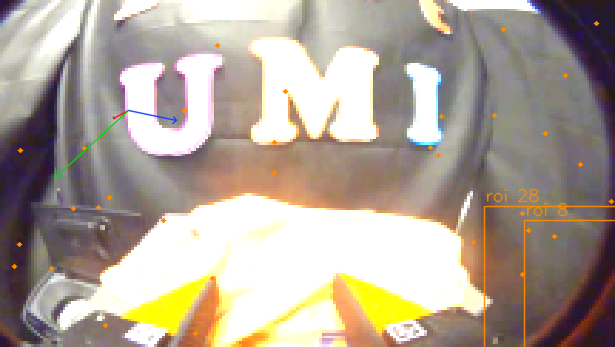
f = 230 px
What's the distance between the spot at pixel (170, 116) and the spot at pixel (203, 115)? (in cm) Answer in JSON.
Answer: {"answer_cm": 8.8}
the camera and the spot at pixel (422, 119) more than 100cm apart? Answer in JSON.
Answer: {"answer": false}
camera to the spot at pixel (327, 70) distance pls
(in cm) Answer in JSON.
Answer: {"answer_cm": 51.9}
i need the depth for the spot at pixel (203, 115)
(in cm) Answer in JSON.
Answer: {"answer_cm": 48.5}
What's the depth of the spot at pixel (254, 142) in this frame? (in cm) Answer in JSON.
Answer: {"answer_cm": 52.7}
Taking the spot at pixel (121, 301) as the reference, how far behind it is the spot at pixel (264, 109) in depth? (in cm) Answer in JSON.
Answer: {"answer_cm": 39.6}
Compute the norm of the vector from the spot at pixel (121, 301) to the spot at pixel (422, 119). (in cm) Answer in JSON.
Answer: {"answer_cm": 77.7}
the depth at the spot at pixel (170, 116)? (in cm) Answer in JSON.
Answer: {"answer_cm": 47.5}
